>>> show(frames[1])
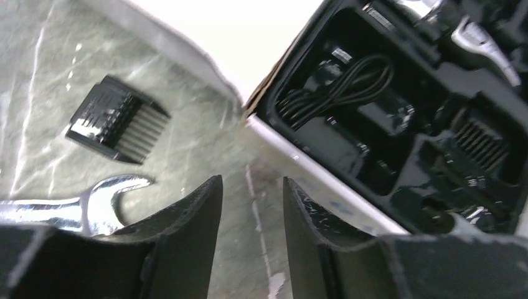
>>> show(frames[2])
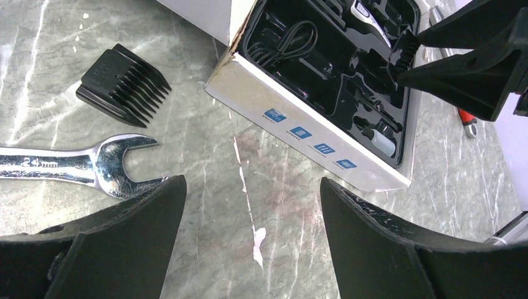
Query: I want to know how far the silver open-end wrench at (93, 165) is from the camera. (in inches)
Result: 7
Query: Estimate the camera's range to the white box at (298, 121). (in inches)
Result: 9
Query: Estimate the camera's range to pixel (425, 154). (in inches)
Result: 16
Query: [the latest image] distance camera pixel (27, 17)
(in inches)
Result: 7
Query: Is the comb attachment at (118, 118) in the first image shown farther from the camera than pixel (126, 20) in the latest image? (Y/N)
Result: N
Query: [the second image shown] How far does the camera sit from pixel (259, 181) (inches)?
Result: 10
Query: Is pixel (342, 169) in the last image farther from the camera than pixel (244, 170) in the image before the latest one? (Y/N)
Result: Y
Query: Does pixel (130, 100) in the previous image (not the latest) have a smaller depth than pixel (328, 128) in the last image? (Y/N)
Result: Y
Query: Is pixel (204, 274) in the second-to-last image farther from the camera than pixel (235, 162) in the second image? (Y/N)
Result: N
